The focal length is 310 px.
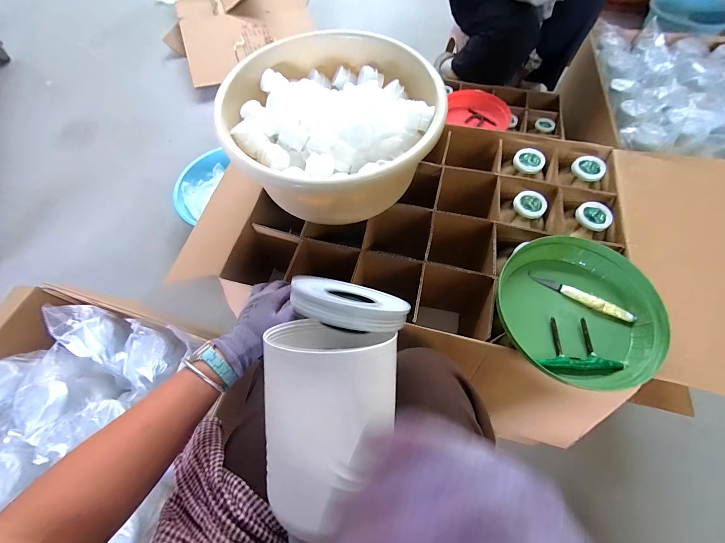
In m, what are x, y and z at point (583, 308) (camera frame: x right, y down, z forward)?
(0.342, 0.057, 0.477)

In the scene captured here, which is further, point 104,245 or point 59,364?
point 104,245

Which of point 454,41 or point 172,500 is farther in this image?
point 454,41

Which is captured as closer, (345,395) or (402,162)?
(345,395)

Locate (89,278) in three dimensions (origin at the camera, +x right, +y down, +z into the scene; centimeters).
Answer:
(-98.5, 2.5, 111.4)

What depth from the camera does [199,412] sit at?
1.138ft

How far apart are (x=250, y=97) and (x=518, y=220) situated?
0.537 metres

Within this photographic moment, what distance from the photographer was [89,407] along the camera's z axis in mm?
570

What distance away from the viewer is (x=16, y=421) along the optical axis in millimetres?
566

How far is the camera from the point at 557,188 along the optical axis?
59.2 centimetres

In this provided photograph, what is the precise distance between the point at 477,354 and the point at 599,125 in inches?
33.35

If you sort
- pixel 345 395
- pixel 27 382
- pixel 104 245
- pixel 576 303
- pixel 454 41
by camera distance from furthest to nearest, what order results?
pixel 454 41
pixel 104 245
pixel 27 382
pixel 576 303
pixel 345 395

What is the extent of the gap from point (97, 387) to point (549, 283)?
0.890 m

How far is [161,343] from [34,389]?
0.252m

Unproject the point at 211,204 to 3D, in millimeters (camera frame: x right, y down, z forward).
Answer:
(-344, -152, 705)

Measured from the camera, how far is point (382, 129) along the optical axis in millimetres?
483

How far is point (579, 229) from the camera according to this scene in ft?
1.877

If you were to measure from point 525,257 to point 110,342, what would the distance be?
0.796 m

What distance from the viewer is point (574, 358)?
44.5 cm

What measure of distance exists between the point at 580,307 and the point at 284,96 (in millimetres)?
581

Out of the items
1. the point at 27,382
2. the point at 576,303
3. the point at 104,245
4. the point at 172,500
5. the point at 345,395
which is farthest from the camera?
the point at 104,245

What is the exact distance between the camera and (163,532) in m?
0.324

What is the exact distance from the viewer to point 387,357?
281mm
